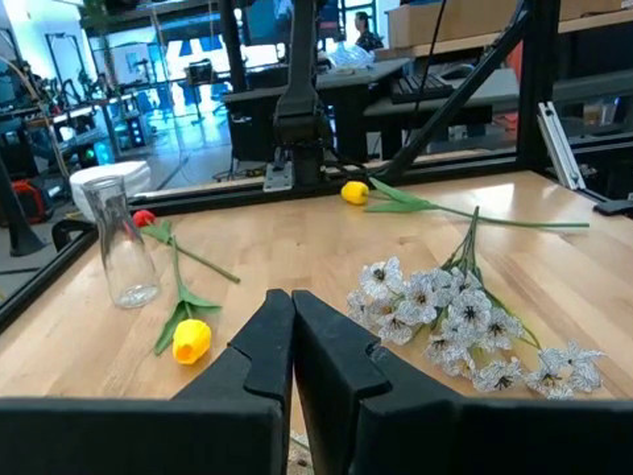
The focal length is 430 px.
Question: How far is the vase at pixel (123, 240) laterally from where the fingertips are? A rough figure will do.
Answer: 16cm to the left

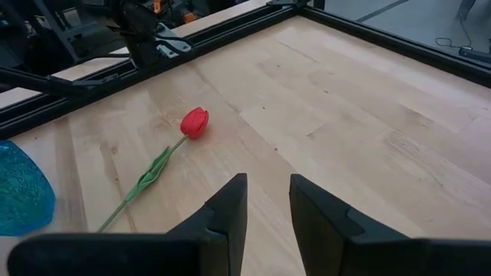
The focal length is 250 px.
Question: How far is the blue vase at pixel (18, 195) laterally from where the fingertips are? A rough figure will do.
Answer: 25cm to the left

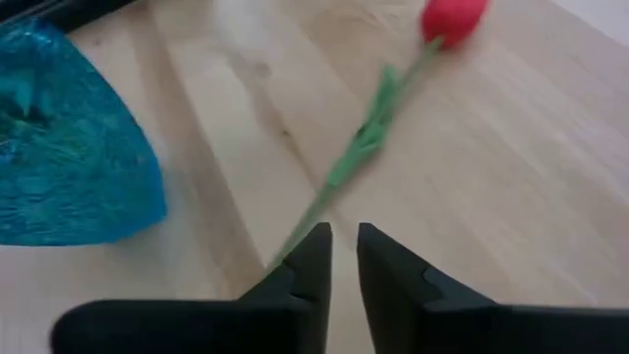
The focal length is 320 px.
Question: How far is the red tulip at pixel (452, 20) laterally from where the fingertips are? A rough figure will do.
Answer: 7cm to the right

